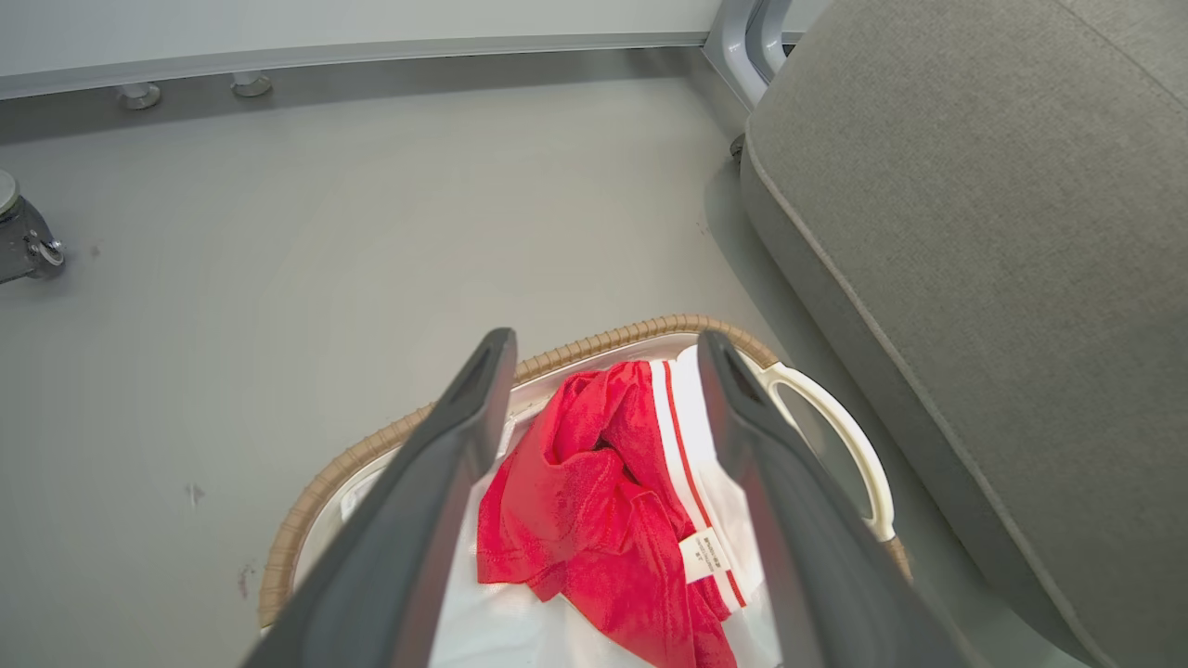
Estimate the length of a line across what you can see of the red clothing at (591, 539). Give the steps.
Actual size: about 13.0 cm
Opposite edges: (478, 574), (685, 511)
Size in the image = sqrt((685 - 478)^2 + (574 - 511)^2) = 216 px
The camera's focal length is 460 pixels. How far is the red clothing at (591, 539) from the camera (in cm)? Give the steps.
Distance from the camera = focal length * actual size / size in the image = 460 * 13.0 / 216 = 27.7 cm
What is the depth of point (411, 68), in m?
0.54
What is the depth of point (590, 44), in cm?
54.3
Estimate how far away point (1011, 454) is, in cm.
30.3
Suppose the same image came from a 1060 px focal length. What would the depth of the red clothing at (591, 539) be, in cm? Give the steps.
Distance from the camera = focal length * actual size / size in the image = 1060 * 13.0 / 216 = 63.8 cm
